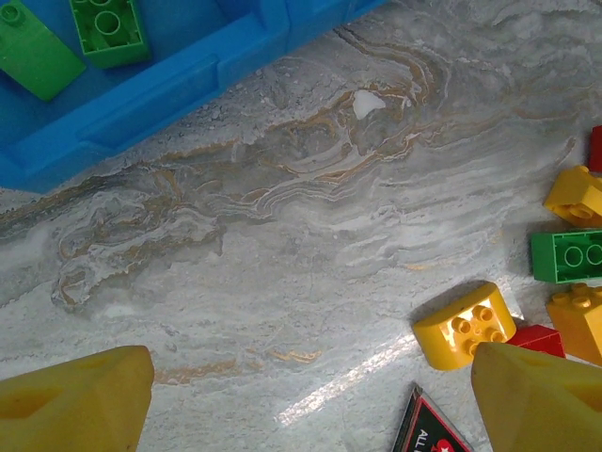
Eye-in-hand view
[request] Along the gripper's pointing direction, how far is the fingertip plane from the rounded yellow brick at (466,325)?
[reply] Approximately 11.0 centimeters
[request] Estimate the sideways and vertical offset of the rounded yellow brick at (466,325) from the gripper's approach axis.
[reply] Right 9.6 centimeters and down 8.1 centimeters
